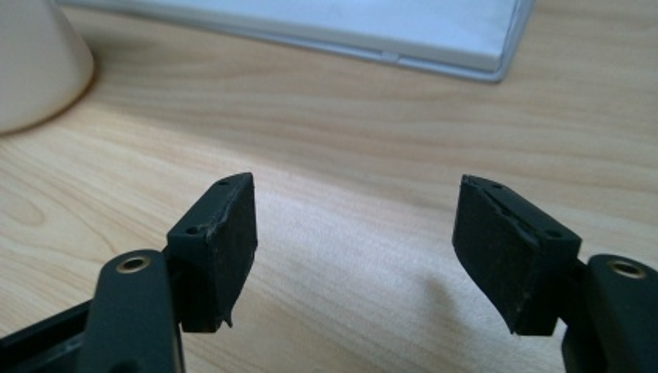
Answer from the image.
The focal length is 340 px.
measured distance the spot at pixel (168,199) to the mug near (36,62) - 109 millimetres
front-most of the spot at pixel (168,199), the mug near (36,62) - the spot at pixel (168,199)
Euclidean distance the spot at pixel (505,260) to the spot at pixel (218,305) - 65 millimetres
depth to the spot at pixel (61,260) - 134 millimetres
spatial distance the spot at pixel (630,167) to the spot at pixel (61,260) - 234 millimetres
the spot at pixel (168,226) depth - 140 millimetres
